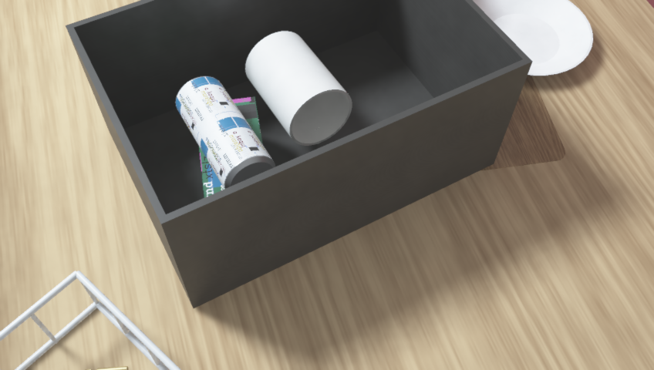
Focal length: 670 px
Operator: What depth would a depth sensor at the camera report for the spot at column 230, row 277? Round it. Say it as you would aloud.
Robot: Sixty-seven centimetres
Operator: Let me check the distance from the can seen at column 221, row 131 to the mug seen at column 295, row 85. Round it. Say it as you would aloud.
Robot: Eleven centimetres
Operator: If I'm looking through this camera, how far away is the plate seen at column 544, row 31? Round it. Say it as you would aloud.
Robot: Ninety centimetres
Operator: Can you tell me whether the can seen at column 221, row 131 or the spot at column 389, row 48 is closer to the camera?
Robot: The can seen at column 221, row 131
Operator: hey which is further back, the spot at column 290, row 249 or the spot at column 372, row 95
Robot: The spot at column 372, row 95
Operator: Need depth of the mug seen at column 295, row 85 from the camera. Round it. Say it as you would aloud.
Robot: Seventy centimetres
